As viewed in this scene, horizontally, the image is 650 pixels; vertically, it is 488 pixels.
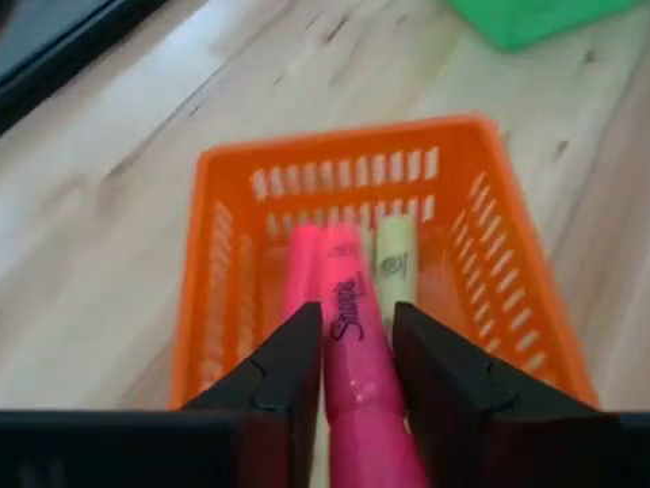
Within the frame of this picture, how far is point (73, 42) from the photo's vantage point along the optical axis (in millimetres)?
302

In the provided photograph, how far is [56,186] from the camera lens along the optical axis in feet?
0.829

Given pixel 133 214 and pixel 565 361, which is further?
pixel 133 214

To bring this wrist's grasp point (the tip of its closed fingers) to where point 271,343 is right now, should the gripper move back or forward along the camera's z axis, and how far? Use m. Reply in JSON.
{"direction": "back", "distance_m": 0.029}

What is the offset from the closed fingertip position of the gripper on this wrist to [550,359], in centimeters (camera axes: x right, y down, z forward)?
(5.4, 1.2, 1.3)

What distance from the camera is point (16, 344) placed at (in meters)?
0.202

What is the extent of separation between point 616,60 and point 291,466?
0.954 feet

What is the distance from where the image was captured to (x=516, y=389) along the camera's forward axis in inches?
2.54

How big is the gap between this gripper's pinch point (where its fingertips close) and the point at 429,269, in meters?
0.092

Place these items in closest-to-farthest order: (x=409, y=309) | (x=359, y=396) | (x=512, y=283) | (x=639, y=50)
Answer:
(x=359, y=396) < (x=409, y=309) < (x=512, y=283) < (x=639, y=50)

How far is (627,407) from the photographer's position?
160 mm

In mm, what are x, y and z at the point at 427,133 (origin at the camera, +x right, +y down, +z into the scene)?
(39, -42, 167)

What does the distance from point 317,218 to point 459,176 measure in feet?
0.205

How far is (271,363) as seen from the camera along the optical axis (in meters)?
0.072

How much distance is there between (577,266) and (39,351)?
0.244 meters

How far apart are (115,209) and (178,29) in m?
0.164

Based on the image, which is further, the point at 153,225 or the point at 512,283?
the point at 153,225

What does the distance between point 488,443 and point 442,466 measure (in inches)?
0.76

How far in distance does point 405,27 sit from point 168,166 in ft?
0.584

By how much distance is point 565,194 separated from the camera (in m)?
0.210

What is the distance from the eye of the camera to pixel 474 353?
0.077m

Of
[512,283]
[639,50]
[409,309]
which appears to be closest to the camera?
[409,309]

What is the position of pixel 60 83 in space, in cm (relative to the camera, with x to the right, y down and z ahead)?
(-18.4, -11.2, 30.2)

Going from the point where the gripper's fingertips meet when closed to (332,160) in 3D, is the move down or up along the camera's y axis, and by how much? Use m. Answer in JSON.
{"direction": "up", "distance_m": 0.053}

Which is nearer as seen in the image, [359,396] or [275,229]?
[359,396]

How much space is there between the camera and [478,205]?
165mm

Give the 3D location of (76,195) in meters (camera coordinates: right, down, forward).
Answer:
(-0.141, -0.027, 0.247)
